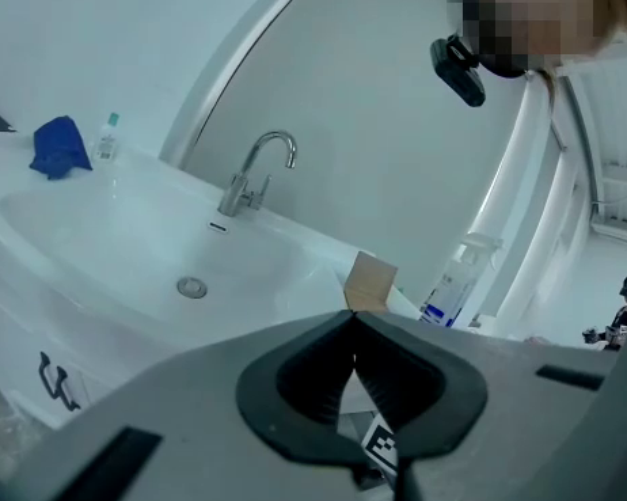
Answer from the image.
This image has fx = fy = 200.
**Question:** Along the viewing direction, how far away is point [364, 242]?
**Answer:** The depth of point [364, 242] is 95.1 cm.

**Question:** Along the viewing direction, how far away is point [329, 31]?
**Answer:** The depth of point [329, 31] is 54.5 cm.

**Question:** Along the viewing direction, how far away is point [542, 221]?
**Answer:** The depth of point [542, 221] is 125.5 cm.

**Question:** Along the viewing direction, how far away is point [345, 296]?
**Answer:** The depth of point [345, 296] is 45.2 cm.

